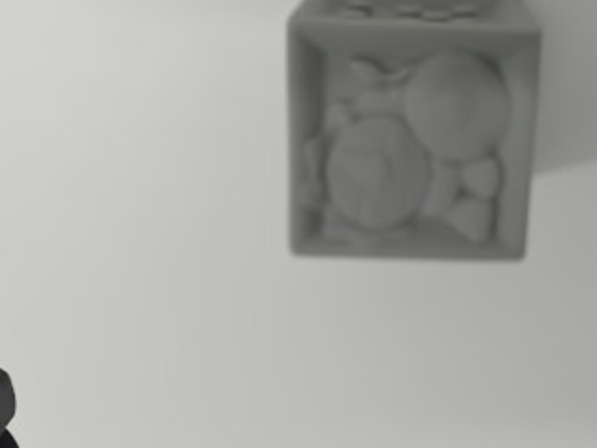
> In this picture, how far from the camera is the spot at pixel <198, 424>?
298mm
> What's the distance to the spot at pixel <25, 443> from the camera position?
307mm
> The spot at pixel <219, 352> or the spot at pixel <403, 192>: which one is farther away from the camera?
the spot at pixel <219, 352>
